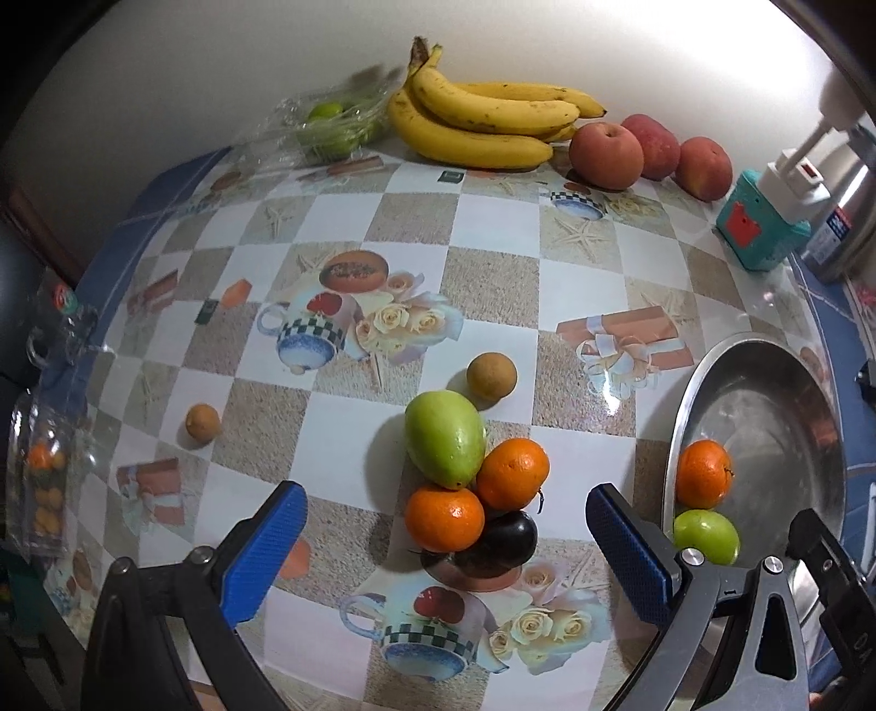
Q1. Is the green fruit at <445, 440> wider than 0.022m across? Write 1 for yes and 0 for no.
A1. 1

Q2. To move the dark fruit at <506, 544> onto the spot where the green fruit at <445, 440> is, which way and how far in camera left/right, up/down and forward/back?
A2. 0.029m to the left / 0.051m up / 0.001m forward.

